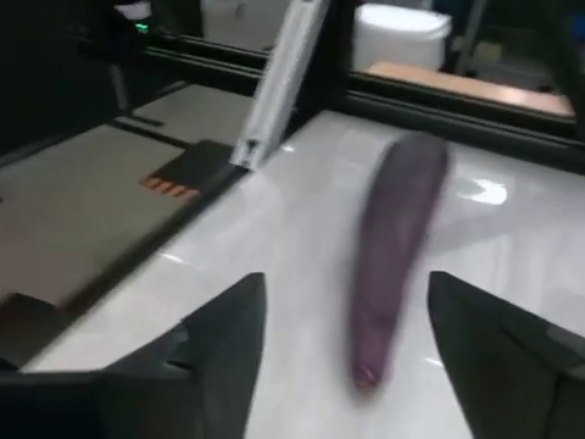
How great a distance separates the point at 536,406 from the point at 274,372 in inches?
4.07

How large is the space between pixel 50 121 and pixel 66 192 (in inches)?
20.19

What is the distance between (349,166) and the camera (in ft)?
0.900

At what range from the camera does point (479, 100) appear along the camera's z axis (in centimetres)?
34.5

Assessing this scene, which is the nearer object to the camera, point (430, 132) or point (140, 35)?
point (430, 132)

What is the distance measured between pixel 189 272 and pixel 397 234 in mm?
97

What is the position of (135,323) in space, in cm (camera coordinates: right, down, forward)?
(-6.3, 4.2, 16.3)

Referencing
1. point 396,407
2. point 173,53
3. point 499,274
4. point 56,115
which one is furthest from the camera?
point 56,115

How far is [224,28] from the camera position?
3190mm

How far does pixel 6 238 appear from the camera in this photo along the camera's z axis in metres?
1.384

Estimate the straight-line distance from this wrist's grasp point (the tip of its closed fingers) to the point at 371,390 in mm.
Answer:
59

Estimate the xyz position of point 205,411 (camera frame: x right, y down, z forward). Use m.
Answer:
(-0.013, 0.029, 0.061)

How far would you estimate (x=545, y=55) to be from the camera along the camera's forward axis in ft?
0.827

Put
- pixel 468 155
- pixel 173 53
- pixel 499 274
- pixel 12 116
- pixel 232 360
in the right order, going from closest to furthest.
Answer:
pixel 232 360
pixel 499 274
pixel 468 155
pixel 173 53
pixel 12 116

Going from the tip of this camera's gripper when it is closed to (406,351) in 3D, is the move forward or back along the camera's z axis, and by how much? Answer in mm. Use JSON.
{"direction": "forward", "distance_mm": 51}

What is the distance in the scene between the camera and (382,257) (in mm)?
166

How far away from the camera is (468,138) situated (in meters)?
0.309

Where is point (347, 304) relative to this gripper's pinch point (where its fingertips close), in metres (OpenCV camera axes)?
(0.009, 0.019, 0.069)

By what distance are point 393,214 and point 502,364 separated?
0.116 m

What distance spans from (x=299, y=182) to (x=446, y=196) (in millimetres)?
96

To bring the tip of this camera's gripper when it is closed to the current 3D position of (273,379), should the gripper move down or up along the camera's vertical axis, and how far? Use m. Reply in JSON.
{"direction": "down", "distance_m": 0.040}

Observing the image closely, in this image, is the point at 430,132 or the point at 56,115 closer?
the point at 430,132

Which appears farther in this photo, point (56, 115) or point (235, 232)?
point (56, 115)

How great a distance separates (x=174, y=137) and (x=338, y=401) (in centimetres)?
210.1

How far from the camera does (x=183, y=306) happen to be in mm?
171

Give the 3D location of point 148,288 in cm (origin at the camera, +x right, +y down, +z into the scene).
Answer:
(-6.3, 3.0, 17.8)

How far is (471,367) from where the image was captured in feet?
0.259
